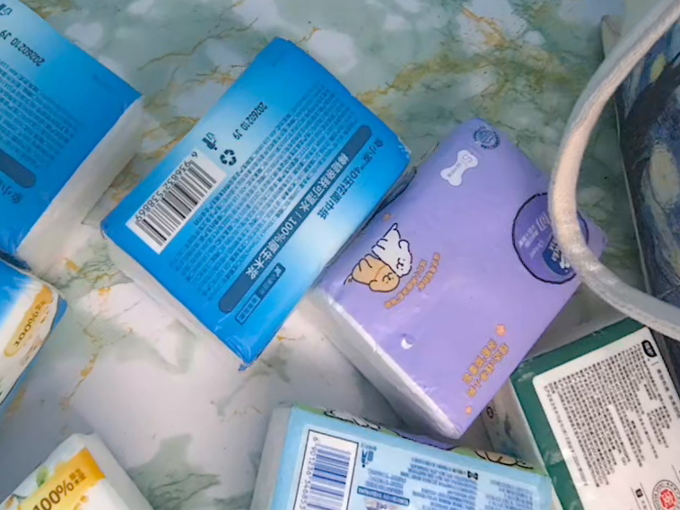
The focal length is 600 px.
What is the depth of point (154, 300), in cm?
32.8
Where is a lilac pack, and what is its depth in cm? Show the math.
Pixel: (448, 283)
Edge pixels: (381, 209), (530, 347)
Size in the image = √((530 - 381)² + (347 - 209)²) = 203 px
Actual size ≈ 9.8 cm
Distance from the camera = focal length · actual size / size in the image = 600 · 9.8 / 203 = 29.0 cm
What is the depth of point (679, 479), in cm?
30.8
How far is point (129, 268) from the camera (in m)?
0.293
